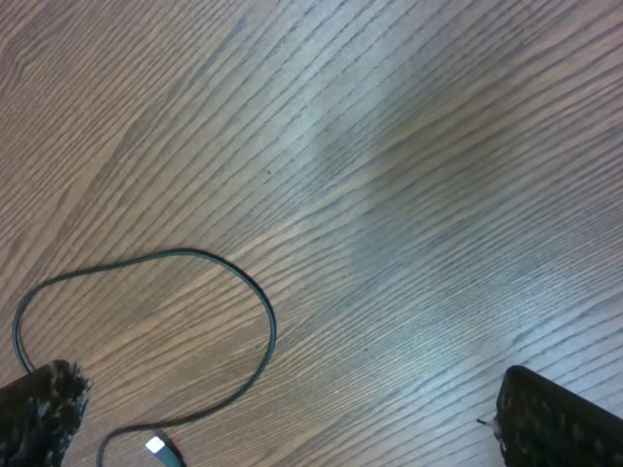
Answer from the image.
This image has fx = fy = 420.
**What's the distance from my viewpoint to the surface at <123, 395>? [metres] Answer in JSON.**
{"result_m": 0.386}

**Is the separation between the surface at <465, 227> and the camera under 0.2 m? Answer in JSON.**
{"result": false}

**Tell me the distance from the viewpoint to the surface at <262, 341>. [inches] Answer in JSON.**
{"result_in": 13.4}

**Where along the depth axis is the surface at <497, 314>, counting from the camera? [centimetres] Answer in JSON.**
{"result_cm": 30.0}

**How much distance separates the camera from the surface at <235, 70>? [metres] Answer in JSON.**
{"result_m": 0.275}

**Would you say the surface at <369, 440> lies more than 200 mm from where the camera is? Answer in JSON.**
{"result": true}

